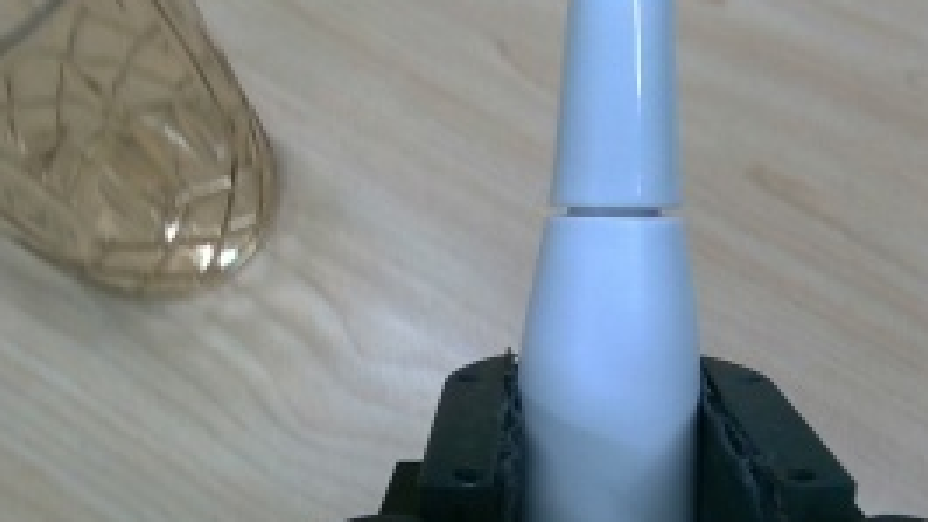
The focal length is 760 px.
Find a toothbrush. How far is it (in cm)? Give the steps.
Position in the image: (607, 362)
Edges: (519, 369), (698, 373)
Apparent size = sqrt((698 - 519)^2 + (373 - 369)^2) = 179 px
Actual size ≈ 2.2 cm
Depth = focal length * actual size / apparent size = 760 * 2.2 / 179 = 9.3 cm
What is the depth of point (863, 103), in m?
0.24
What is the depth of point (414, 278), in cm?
22.4
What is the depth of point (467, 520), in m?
0.07
